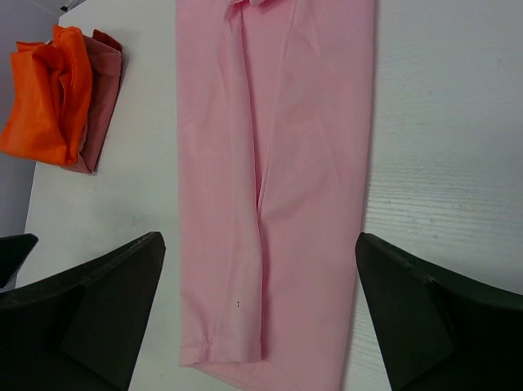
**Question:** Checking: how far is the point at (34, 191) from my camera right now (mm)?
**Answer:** 671 millimetres

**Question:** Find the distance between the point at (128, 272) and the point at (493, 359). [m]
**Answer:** 0.102 metres

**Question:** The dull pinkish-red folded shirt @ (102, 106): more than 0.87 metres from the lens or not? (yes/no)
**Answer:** No

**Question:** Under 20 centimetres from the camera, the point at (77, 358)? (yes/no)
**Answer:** Yes

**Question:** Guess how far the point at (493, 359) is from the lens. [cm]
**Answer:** 6.0 centimetres

